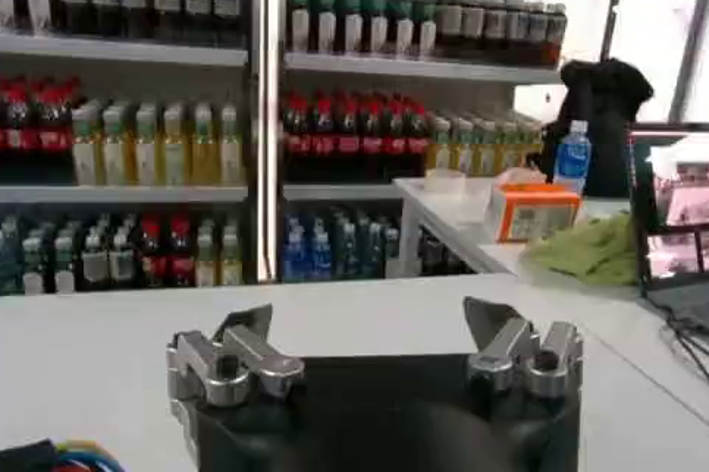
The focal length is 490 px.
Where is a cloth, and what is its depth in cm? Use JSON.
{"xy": [590, 251], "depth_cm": 73.0}
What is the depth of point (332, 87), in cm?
162.6
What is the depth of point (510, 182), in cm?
90.3
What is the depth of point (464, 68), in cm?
139.9
